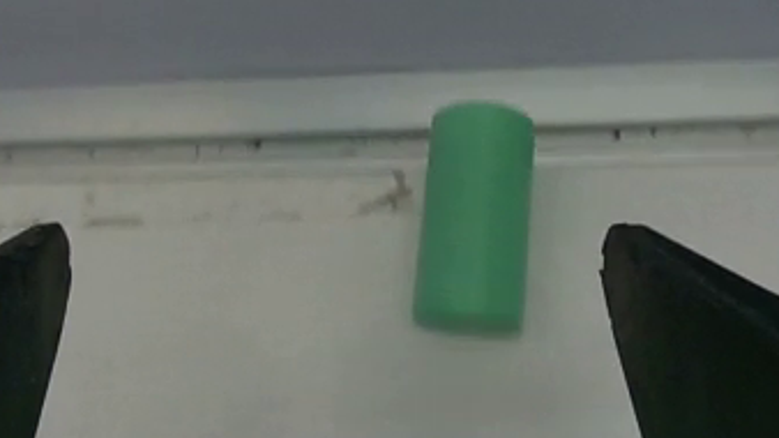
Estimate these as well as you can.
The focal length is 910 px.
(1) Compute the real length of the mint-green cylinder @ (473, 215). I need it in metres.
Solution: 0.068 metres
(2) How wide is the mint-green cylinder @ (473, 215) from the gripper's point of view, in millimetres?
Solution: 30 millimetres
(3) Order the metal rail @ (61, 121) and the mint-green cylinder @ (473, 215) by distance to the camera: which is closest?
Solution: The mint-green cylinder
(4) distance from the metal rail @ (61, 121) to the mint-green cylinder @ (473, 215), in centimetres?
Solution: 13.7 centimetres
